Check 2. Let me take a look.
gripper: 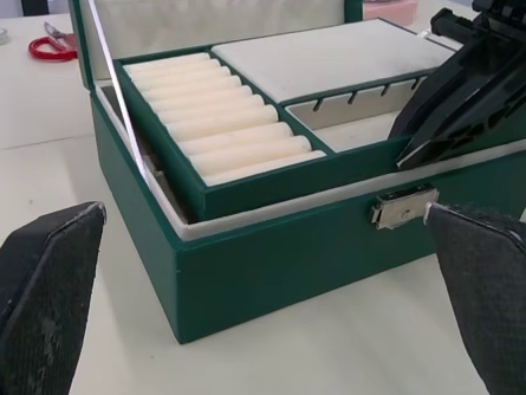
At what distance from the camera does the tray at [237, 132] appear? 8.8 inches
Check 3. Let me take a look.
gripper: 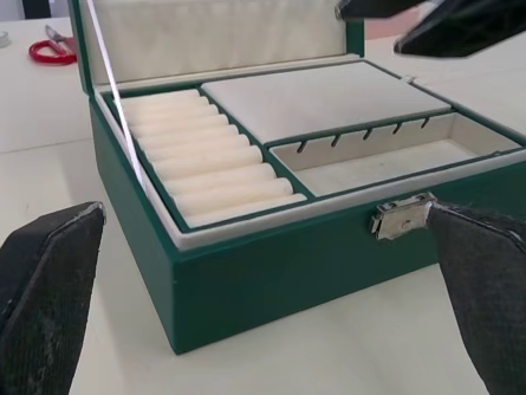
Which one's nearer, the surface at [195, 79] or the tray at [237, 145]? The tray at [237, 145]
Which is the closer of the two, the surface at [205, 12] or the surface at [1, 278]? The surface at [1, 278]
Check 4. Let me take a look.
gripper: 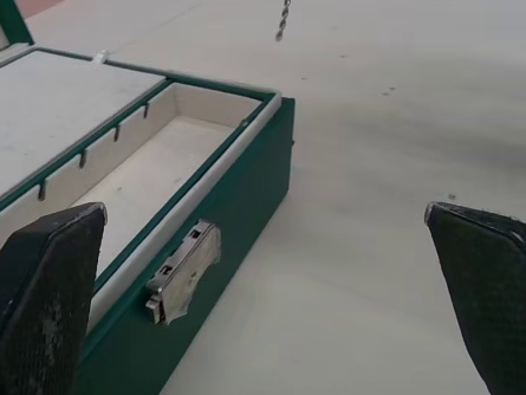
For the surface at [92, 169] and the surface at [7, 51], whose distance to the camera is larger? The surface at [7, 51]
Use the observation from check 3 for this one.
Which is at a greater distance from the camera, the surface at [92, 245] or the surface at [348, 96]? The surface at [348, 96]
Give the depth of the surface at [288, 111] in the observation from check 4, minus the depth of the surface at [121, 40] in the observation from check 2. -3.9 inches
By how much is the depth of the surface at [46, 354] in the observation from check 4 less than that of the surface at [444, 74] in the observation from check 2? 6.3 inches
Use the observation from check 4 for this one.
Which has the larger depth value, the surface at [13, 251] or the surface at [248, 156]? The surface at [248, 156]
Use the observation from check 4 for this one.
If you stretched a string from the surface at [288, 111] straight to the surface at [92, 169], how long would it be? 3.6 inches
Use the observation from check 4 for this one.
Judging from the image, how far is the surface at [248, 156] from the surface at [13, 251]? 5.1 inches
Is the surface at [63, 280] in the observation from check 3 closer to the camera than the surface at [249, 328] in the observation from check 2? Yes
